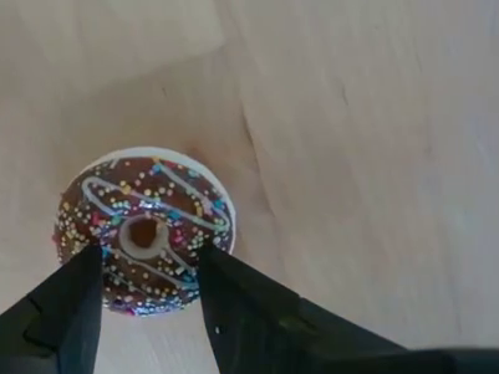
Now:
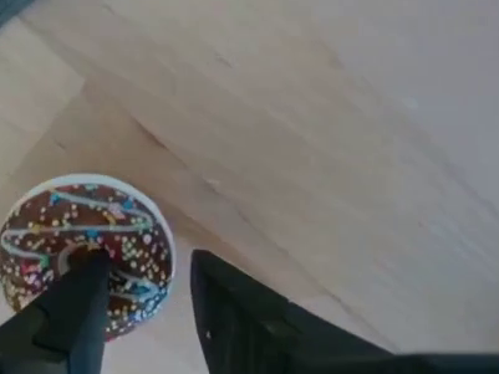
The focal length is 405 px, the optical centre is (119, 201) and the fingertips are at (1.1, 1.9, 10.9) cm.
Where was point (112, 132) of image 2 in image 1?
[216, 105]
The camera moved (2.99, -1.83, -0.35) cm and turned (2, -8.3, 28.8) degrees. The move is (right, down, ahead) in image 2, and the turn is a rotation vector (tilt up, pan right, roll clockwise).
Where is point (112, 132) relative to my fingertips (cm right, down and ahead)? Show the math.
Same point in image 1: (216, 105)
Lens distortion: small
With the camera's turn undone = (216, 105) rotated by (-2, 8.3, -28.8) degrees = (219, 66)
Shift in x = 219 - 112 = 107 px
Pixels from centre = 219 - 119 = 100 px
Depth = (focal length * move right - pixels from centre * move ahead) / shift = (405 * 2.99 - 100 * (-0.35)) / 107 = (1210.95 - (-35)) / 107 = 1245.95 / 107 = 11.6 cm
Right of the camera = (x - centre x) * depth / focal length = (112 - 119) * 11.6 / 405 = -0.2 cm
Down from the camera = (y - centre y) * depth / focal length = (132 - 201) * 11.6 / 405 = -2.0 cm
From the fingertips = (right, down, depth) - fingertips = (-0.2, -2.0, 11.6) - (1.1, 1.9, 10.9) = (-1.3, -3.9, 0.7) cm
Between the fingers? no
